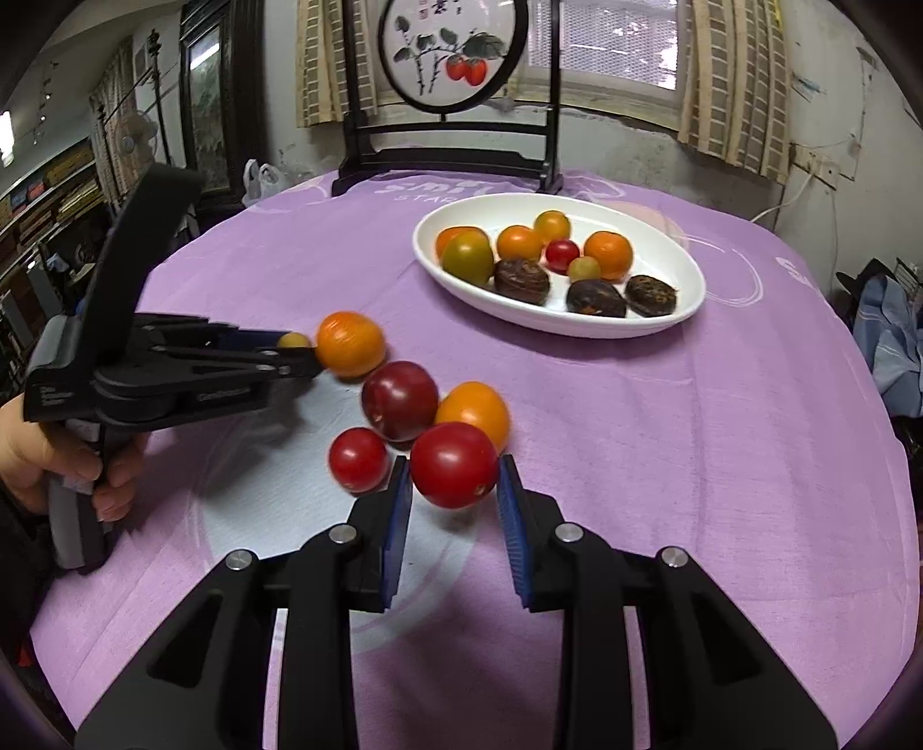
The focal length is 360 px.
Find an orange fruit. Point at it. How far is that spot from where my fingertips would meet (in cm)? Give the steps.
Where the fingertips would meet: at (460, 475), depth ≈ 12.9 cm
Orange fruit: at (351, 342), depth ≈ 18.9 cm
Forward = object depth − fingertip depth = 18.9 − 12.9 = 6.0 cm
Right of the fingertips ≈ -6.0 cm
Down from the fingertips ≈ -5.6 cm
Straight-line distance = √(forward² + right² + down²) = √(6.0² + (-6.0)² + (-5.6)²) = 10.2 cm
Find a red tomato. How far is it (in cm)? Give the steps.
Location: (453, 459)
Edge pixels: (417, 489), (489, 440)
Size in the image = √((489 − 417)² + (489 − 440)²) = 87 px
True size ≈ 2.8 cm
Depth = focal length × true size / size in the image = 360 × 2.8 / 87 = 11.6 cm
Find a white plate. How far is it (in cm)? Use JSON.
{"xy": [661, 259], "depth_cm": 28.8}
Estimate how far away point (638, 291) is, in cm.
23.3
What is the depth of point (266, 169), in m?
0.96
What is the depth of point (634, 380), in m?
0.20
